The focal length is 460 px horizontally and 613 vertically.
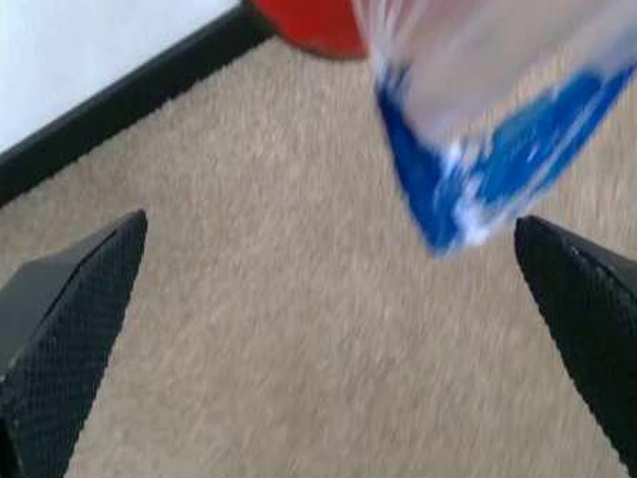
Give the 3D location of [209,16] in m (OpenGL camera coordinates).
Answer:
(-0.123, 0.188, -0.509)

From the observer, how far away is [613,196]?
0.411 meters

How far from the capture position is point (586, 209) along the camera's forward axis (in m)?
0.409

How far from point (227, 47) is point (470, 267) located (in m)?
0.331

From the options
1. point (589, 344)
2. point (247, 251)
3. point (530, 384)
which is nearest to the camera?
point (589, 344)

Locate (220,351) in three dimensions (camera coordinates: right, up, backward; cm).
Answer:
(-9.2, -7.8, -42.8)

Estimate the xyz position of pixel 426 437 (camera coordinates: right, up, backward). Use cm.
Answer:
(8.0, -11.2, -35.6)

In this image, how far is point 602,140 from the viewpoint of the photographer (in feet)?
1.439

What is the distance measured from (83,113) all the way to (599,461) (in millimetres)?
541

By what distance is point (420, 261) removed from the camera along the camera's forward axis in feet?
1.372

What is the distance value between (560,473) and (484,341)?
0.274 feet

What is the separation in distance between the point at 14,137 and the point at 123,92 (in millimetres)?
123

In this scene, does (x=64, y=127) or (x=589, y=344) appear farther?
(x=64, y=127)

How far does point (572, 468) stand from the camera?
335 mm

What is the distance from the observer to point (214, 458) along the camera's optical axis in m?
0.388

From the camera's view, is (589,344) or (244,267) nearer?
(589,344)

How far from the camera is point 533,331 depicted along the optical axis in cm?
37.5

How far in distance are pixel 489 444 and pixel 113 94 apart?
1.500 ft

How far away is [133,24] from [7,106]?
0.147 metres

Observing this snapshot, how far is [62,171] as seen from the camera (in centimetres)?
53.1

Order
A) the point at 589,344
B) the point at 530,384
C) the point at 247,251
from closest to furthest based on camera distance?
the point at 589,344 < the point at 530,384 < the point at 247,251

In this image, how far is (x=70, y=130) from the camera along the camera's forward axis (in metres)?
0.511

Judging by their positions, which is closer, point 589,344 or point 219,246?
point 589,344
